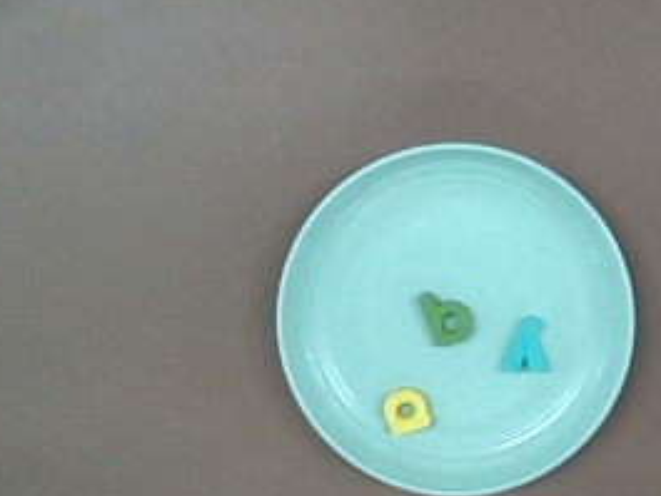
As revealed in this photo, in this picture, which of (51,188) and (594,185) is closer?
(594,185)

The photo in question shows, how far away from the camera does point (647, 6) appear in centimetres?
52.0

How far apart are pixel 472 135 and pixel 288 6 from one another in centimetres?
12.8

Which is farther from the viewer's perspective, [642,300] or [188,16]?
[188,16]

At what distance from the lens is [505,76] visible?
0.54 m

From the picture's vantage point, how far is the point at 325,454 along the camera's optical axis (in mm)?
580

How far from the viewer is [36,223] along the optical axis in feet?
1.97

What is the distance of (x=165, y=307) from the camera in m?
0.59

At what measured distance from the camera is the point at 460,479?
0.55 metres

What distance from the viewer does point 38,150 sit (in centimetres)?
59.7

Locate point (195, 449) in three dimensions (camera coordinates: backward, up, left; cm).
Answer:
(-59.5, -12.1, 7.9)

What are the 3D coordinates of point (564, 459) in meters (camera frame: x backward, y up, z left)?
(-0.528, -0.120, -0.132)

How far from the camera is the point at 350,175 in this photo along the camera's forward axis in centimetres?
56.2

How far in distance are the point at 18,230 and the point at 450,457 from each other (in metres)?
0.29

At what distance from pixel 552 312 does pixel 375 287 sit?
102 millimetres

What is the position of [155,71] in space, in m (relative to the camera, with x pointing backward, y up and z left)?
(-0.579, 0.101, 0.098)

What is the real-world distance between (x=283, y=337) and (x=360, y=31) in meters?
0.18

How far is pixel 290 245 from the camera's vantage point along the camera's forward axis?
1.878ft

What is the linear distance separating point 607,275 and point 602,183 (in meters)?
0.05

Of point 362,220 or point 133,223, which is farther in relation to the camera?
point 133,223

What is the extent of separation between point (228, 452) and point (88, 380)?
0.308ft
